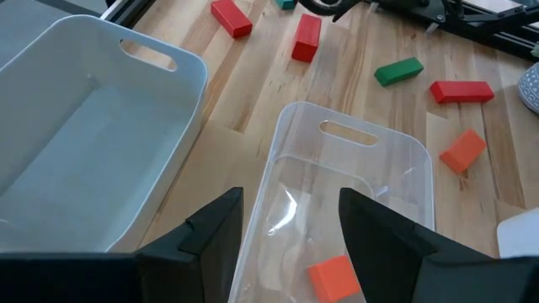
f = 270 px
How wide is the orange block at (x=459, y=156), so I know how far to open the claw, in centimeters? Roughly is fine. 3 centimeters
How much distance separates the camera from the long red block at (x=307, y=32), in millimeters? 363 millimeters
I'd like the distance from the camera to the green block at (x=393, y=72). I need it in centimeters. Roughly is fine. 38 centimeters
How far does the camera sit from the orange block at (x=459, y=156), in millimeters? 331 millimeters
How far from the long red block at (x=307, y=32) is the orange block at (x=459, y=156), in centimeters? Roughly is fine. 25 centimeters
